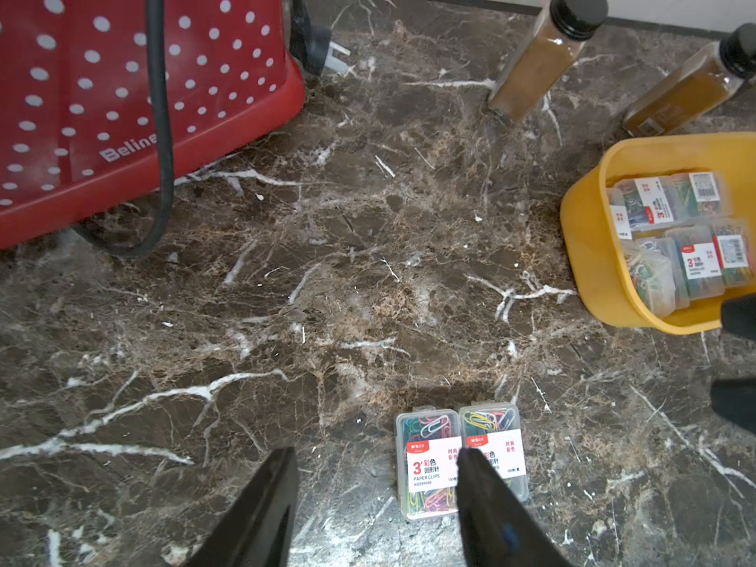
TCP correction for the plug at column 331, row 49 (cm; use signs: + is right and down):
(-3.8, -13.4)
TCP to the plug at column 331, row 49 along tool axis (cm):
27.3
